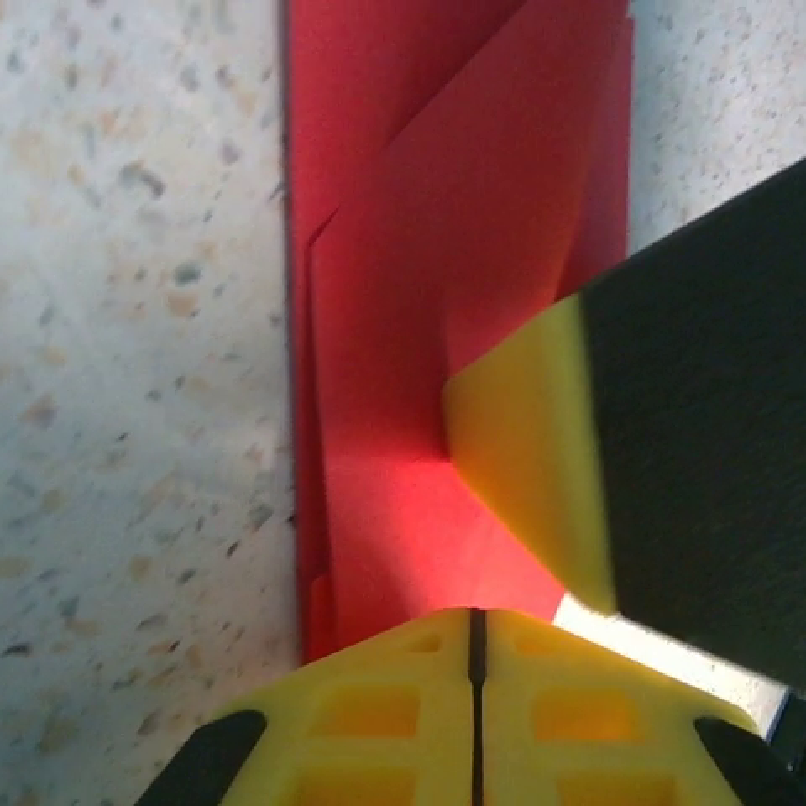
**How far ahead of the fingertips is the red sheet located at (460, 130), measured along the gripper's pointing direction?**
approximately 0.047 m

